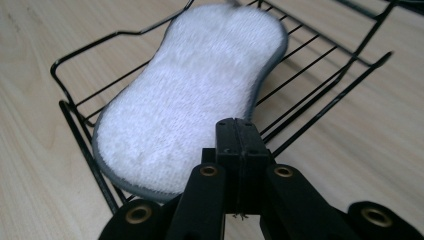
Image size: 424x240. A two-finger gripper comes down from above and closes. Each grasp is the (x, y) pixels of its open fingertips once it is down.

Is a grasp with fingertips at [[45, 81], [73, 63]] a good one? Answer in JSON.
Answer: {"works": false, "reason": "slips"}

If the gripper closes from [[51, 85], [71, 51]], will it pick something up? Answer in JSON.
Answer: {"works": false, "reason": "slips"}

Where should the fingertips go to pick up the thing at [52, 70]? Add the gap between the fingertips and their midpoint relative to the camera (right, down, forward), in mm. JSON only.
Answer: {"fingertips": [[45, 72], [74, 71]], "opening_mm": 32, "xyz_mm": [-158, -50, 225]}

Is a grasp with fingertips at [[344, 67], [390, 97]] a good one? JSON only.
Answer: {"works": false, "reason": "blocked"}

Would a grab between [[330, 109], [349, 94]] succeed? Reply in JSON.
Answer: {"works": false, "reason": "too_narrow"}

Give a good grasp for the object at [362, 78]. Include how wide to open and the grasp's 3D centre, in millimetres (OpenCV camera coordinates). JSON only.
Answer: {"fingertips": [[327, 86], [360, 112]], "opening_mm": 29, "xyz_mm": [97, -15, 159]}

